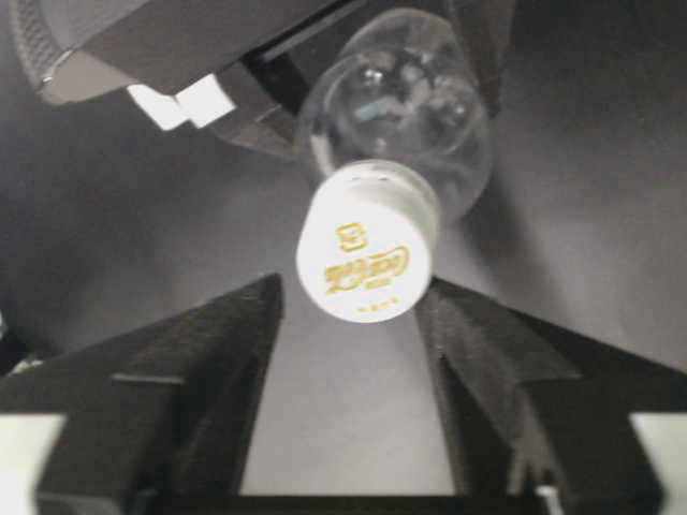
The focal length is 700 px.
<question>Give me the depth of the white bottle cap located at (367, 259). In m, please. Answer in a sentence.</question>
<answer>The camera sees the white bottle cap located at (367, 259) at a depth of 0.154 metres.</answer>
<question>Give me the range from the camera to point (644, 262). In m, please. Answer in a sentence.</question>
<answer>Along the camera's viewing axis, point (644, 262) is 0.350 metres out.</answer>
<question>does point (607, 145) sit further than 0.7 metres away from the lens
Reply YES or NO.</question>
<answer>NO</answer>
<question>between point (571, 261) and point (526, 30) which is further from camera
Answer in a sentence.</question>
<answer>When point (571, 261) and point (526, 30) are compared by camera distance, the farther is point (571, 261).</answer>
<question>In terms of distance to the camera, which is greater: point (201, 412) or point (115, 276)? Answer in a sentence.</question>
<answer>Between point (201, 412) and point (115, 276), the one lying at greater depth is point (115, 276).</answer>
